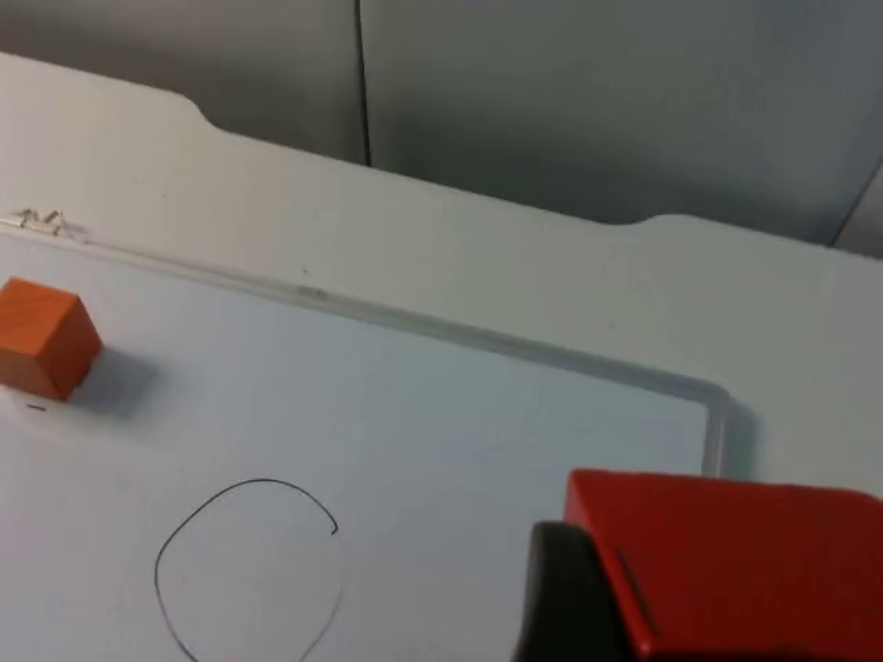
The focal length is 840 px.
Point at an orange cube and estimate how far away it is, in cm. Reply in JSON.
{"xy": [50, 344], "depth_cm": 50.9}
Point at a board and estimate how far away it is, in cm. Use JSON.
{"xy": [271, 479], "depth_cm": 51.2}
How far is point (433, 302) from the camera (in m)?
0.61
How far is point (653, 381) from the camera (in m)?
0.57
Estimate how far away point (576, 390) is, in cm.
56.1
